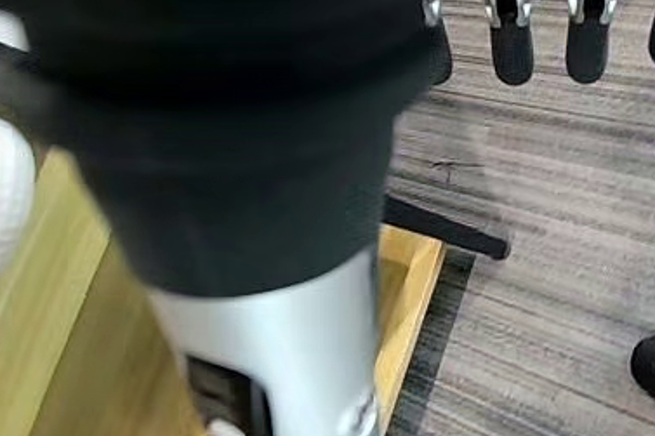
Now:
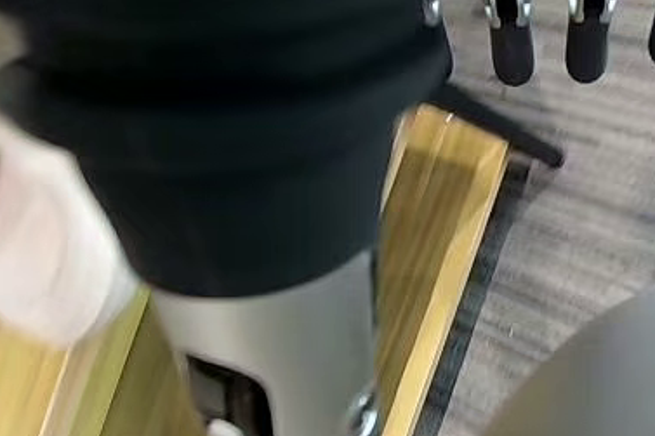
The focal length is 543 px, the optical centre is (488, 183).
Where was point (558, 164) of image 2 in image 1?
[502, 255]
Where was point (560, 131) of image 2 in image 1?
[504, 218]
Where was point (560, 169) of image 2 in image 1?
[505, 260]
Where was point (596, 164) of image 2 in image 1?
[543, 253]
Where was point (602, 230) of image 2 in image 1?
[550, 325]
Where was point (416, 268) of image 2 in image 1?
hidden
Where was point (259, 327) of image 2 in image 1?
on the gripper
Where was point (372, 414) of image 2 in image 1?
on the gripper
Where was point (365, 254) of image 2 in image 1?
on the gripper
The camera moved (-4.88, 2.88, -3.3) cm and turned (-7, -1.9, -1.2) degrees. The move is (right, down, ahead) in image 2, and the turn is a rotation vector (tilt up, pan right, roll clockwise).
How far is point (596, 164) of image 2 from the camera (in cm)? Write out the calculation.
Match in image 1: (543, 253)
Lens distortion: small
Without the rotation = (543, 253) rotated by (7, 1.9, 1.2) degrees = (560, 188)
Disparity in x = 560 − 596 = -36 px
Pixels from centre = 560 − 488 = 72 px
Depth = (focal length × move right − pixels from centre × move ahead) ÷ disparity = (543 × (-4.88) − 72 × (-3.3)) ÷ (-36) = (-2649.84 − (-237.6)) ÷ (-36) = -2412.24 ÷ (-36) = 67.0 cm
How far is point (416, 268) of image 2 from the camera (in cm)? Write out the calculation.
Match in image 1: hidden, so can't triangulate
Estimated depth ≈ 60.9 cm
